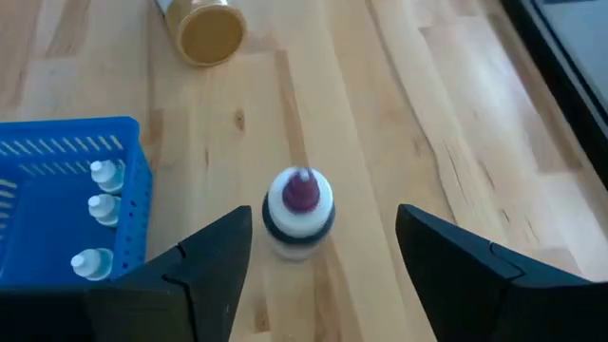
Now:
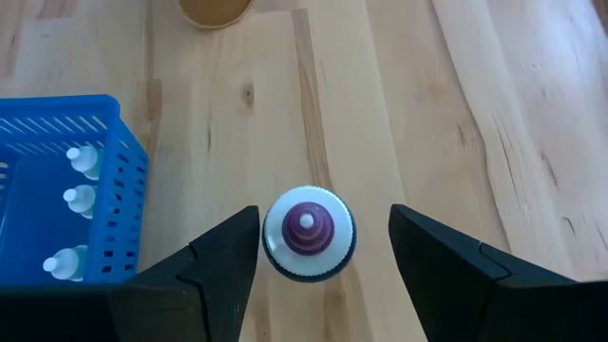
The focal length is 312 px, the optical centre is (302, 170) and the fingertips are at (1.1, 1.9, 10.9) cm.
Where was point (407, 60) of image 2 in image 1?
[370, 91]
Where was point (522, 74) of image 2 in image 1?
[459, 103]
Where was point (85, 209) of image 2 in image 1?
[104, 214]
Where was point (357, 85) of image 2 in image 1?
[331, 110]
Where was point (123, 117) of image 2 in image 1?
[139, 136]
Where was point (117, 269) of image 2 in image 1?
[131, 265]
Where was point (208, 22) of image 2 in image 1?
[203, 60]
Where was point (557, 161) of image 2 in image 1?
[491, 167]
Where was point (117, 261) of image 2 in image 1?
[131, 259]
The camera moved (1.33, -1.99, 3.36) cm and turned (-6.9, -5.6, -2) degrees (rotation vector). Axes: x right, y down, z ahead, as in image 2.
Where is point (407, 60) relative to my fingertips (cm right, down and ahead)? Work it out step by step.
Match in image 1: (370, 91)
Lens distortion: small
Corrected for the turn = (370, 91) rotated by (6.9, 5.6, 2) degrees = (410, 50)
Shift in y = 50 - 60 = -10 px
Pixels from centre = 50 - 170 = -120 px
Depth = (focal length * move down - pixels from centre * move ahead) / shift = (312 * (-1.99) - (-120) * 3.36) / (-10) = (-620.88 - (-403.2)) / (-10) = -217.68 / (-10) = 21.8 cm
Right of the camera = (x - centre x) * depth / focal length = (407 - 302) * 21.8 / 312 = 7.3 cm
Down from the camera = (y - centre y) * depth / focal length = (60 - 170) * 21.8 / 312 = -7.7 cm
From the fingertips = (right, down, depth) - fingertips = (7.3, -7.7, 21.8) - (1.1, 1.9, 10.9) = (6.2, -9.6, 10.9) cm
Between the fingers? no
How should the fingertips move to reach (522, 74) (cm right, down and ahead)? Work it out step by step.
Match in image 1: (459, 103)
Lens distortion: small
Corrected for the turn = (459, 103) rotated by (6.9, 5.6, 2) degrees = (509, 64)
Shift in x = 509 - 522 = -13 px
Pixels from centre = 509 - 302 = 207 px
Depth = (focal length * move right - pixels from centre * move ahead) / shift = (312 * 1.33 - 207 * 3.36) / (-13) = (414.96 - 695.52) / (-13) = -280.56 / (-13) = 21.6 cm
Right of the camera: about 15.4 cm
Down from the camera: about -6.8 cm
From the fingertips = (right, down, depth) - fingertips = (15.4, -6.8, 21.6) - (1.1, 1.9, 10.9) = (14.3, -8.7, 10.7) cm
Between the fingers? no
